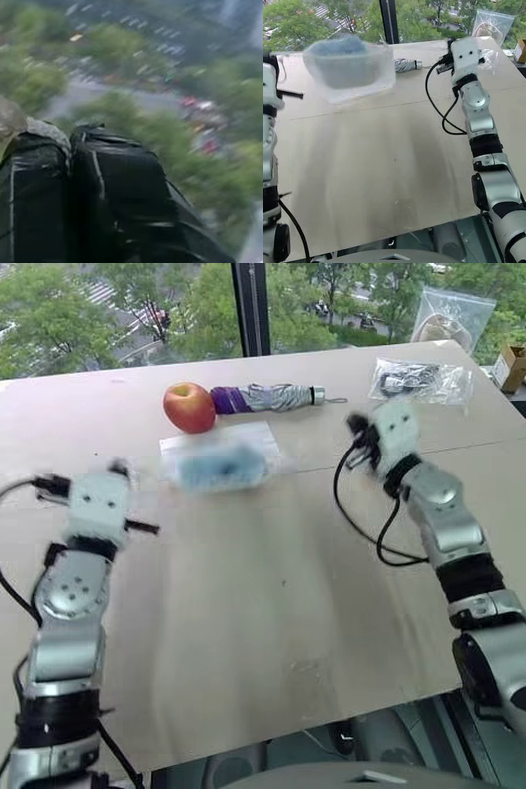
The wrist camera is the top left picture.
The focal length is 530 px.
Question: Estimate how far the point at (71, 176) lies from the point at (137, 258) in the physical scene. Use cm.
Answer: approx. 2.3 cm

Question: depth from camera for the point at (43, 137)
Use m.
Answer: approx. 0.093 m

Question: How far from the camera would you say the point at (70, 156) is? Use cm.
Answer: approx. 8.7 cm

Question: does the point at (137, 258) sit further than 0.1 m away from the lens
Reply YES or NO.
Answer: NO

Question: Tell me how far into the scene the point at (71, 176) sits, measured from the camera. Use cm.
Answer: approx. 8.1 cm

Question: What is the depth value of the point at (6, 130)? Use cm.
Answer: approx. 9.2 cm

